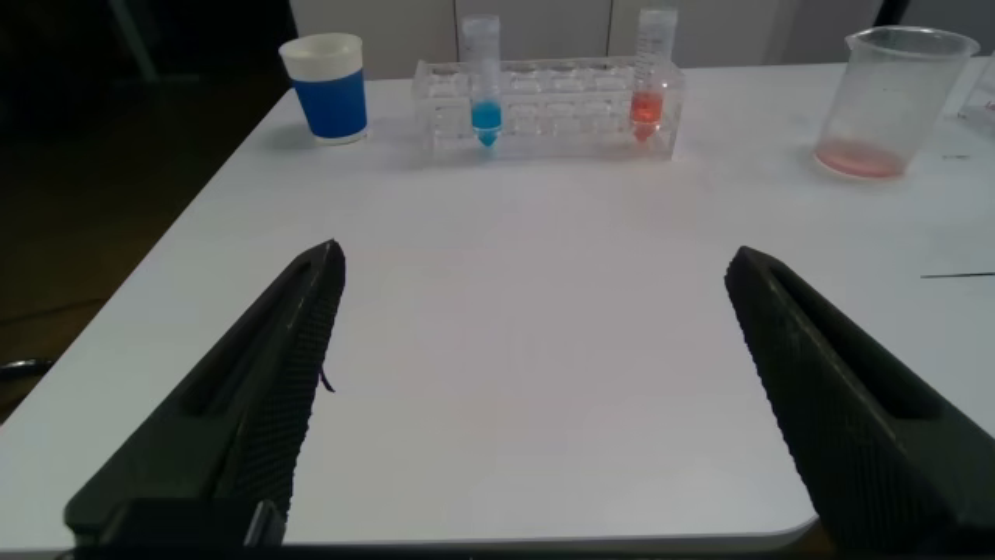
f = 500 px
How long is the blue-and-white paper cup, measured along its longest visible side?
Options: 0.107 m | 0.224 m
0.107 m

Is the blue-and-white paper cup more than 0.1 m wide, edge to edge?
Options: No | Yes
No

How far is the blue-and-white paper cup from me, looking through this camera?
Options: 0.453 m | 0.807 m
0.453 m

